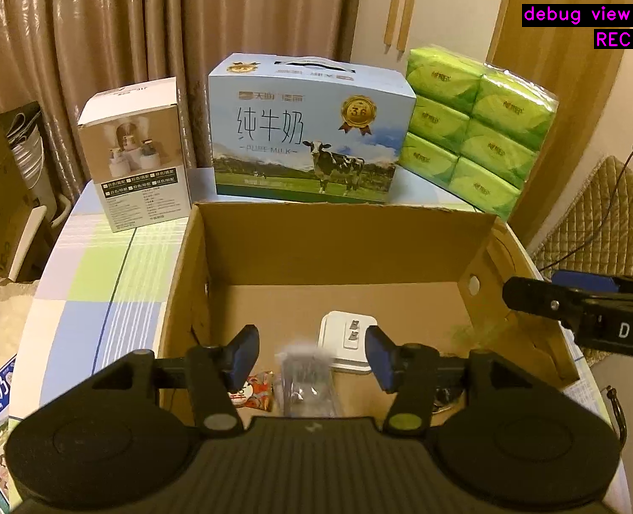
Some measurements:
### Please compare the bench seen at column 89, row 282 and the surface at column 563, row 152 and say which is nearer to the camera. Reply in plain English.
Between the surface at column 563, row 152 and the bench seen at column 89, row 282, the nearer to the camera turns out to be the bench seen at column 89, row 282.

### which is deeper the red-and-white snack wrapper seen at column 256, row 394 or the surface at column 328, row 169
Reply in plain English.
Checking the red-and-white snack wrapper seen at column 256, row 394 against the surface at column 328, row 169, the farther from the camera turns out to be the surface at column 328, row 169.

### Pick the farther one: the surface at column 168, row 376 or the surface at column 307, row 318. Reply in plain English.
When the surface at column 168, row 376 and the surface at column 307, row 318 are compared by camera distance, the farther is the surface at column 307, row 318.

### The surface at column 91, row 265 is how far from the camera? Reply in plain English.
Seen from the camera, the surface at column 91, row 265 lies at a depth of 36.4 cm.

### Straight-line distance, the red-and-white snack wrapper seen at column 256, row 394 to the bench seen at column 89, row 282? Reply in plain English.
The bench seen at column 89, row 282 lies at a distance from the red-and-white snack wrapper seen at column 256, row 394 of about 27.7 cm.

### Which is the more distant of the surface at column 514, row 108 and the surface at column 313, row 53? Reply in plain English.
Checking the surface at column 514, row 108 against the surface at column 313, row 53, the farther from the camera turns out to be the surface at column 313, row 53.

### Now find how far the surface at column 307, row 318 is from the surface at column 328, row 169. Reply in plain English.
The real-world distance between the surface at column 328, row 169 and the surface at column 307, row 318 is approximately 22.0 cm.

